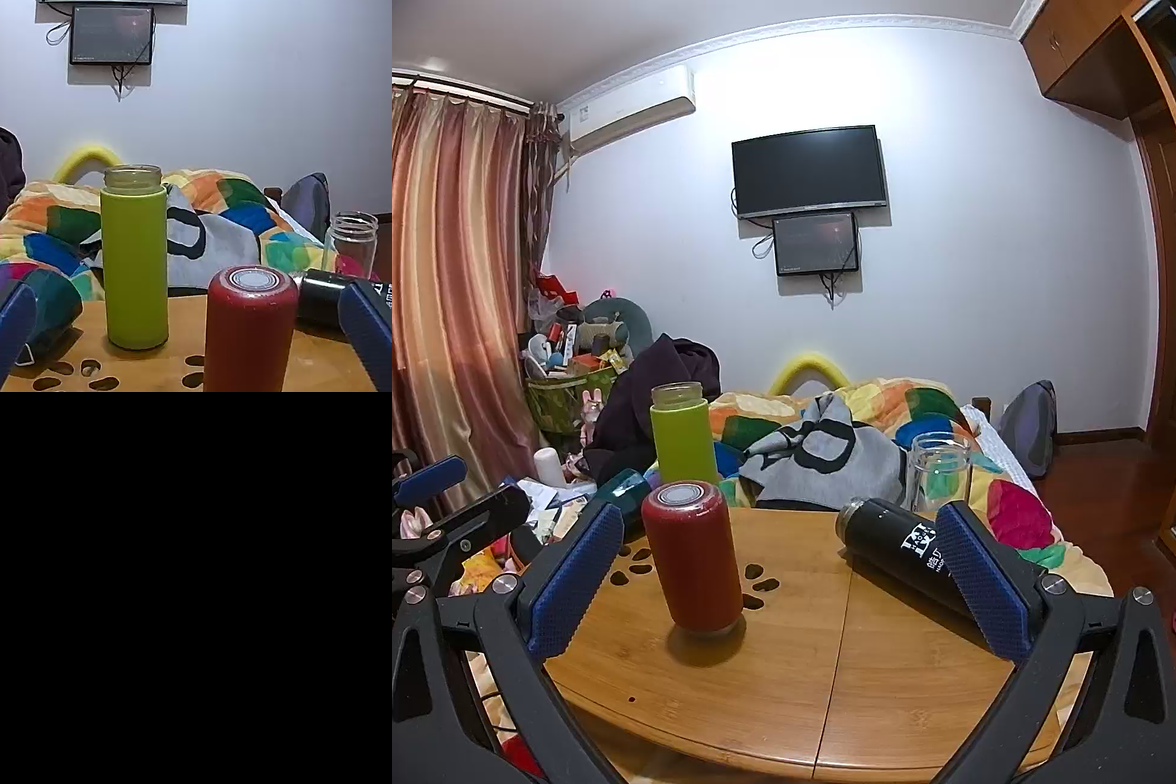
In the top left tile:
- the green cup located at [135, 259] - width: 61 mm.
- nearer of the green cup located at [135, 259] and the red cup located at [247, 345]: The red cup.
